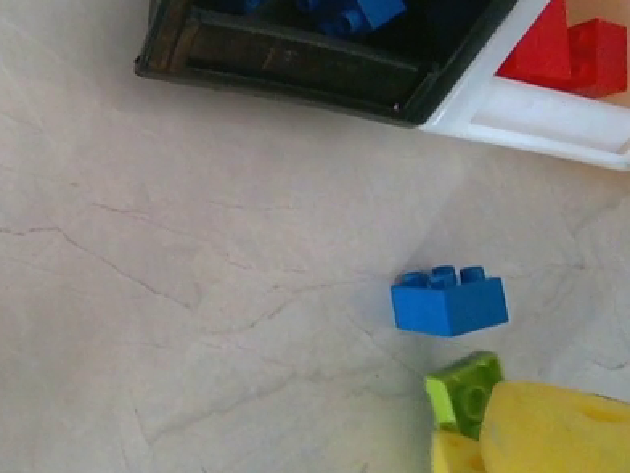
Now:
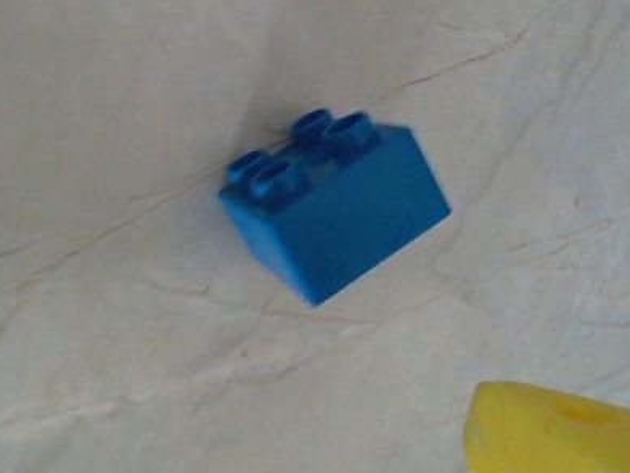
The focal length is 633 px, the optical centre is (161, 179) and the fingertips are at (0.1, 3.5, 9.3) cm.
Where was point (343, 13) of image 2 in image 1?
[461, 230]
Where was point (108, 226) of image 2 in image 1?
[342, 279]
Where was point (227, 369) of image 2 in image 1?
[367, 380]
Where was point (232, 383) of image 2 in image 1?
[367, 390]
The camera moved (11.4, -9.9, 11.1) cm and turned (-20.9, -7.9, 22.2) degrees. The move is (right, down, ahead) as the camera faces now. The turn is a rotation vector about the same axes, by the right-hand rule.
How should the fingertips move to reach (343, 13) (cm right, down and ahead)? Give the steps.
In image 1: (461, 230)
Lens distortion: small
Without the rotation = (461, 230) rotated by (20.9, 7.9, -22.2) degrees = (551, -165)
Parallax in x = 551 - 343 = 208 px
Pixels from centre = 551 - 161 = 390 px
Depth = (focal length × move right - pixels from centre × move ahead) / parallax = (633 × 11.4 - 390 × 11.1) / 208 = (7216.2 - 4329) / 208 = 2887.2 / 208 = 13.9 cm
Right of the camera = (x - centre x) × depth / focal length = (343 - 161) × 13.9 / 633 = 4.0 cm
Down from the camera = (y - centre y) × depth / focal length = (13 - 179) × 13.9 / 633 = -3.6 cm
From the fingertips = (right, down, depth) - fingertips = (4.0, -3.6, 13.9) - (0.1, 3.5, 9.3) = (3.9, -7.1, 4.6) cm
Would the fingertips close on that exact spot? no
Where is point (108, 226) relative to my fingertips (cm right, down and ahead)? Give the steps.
In image 1: (342, 279)
Lens distortion: small
Without the rotation = (342, 279) rotated by (20.9, 7.9, -22.2) degrees = (427, -52)
Parallax in x = 427 - 108 = 319 px
Pixels from centre = 427 - 161 = 266 px
Depth = (focal length × move right - pixels from centre × move ahead) / parallax = (633 × 11.4 - 266 × 11.1) / 319 = (7216.2 - 2952.6) / 319 = 4263.6 / 319 = 13.4 cm
Right of the camera = (x - centre x) × depth / focal length = (108 - 161) × 13.4 / 633 = -1.1 cm
Down from the camera = (y - centre y) × depth / focal length = (226 - 179) × 13.4 / 633 = 1.0 cm
From the fingertips = (right, down, depth) - fingertips = (-1.1, 1.0, 13.4) - (0.1, 3.5, 9.3) = (-1.2, -2.5, 4.1) cm
Would the fingertips close on that exact spot? no
